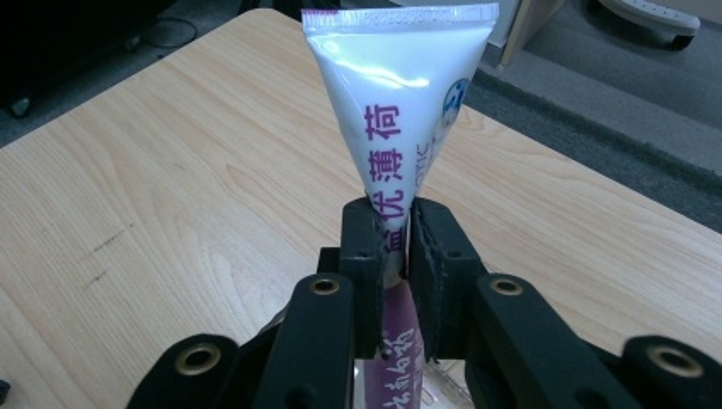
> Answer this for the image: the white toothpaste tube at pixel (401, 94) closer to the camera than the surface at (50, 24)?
yes
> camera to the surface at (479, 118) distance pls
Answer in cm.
32.8 cm
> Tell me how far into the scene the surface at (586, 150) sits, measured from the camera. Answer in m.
1.082 m
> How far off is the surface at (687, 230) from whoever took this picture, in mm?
266 mm
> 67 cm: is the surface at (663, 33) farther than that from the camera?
yes
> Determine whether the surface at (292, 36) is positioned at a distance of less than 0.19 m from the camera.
no
